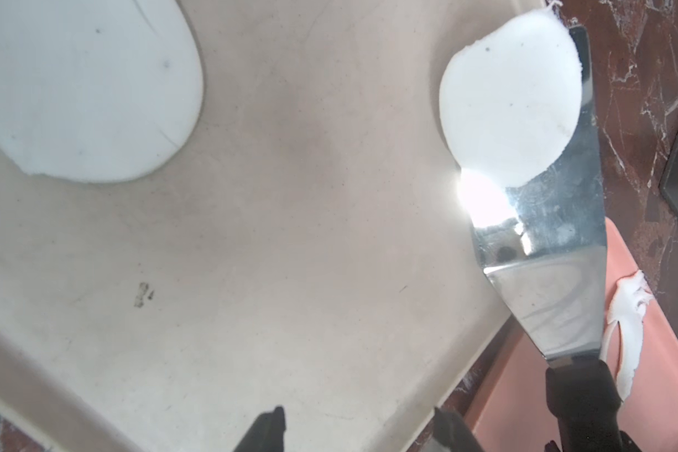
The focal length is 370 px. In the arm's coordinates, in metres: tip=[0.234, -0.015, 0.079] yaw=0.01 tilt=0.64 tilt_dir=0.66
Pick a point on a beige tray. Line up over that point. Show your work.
Beige tray: at (321, 304)
Where the gripper would land: (275, 341)
Error right in the picture: about 0.020 m
Error up in the picture: about 0.012 m
Picture right, in the arm's axes = (cos(yaw), sin(yaw)) = (cos(0.01), sin(0.01)) = (1.000, 0.010)
Picture up, in the arm's axes = (-sin(yaw), cos(yaw)) = (-0.010, 1.000)
Move = error right * picture right + error up * picture up = 0.020 * (1.000, 0.010) + 0.012 * (-0.010, 1.000) = (0.020, 0.012) m
Goal = tip + move = (0.234, -0.015) + (0.020, 0.012) = (0.254, -0.003) m
Distance to move = sqrt(0.020^2 + 0.012^2) = 0.023 m
Already lined up (within 0.02 m)? 0.023 >= 0.02, so no
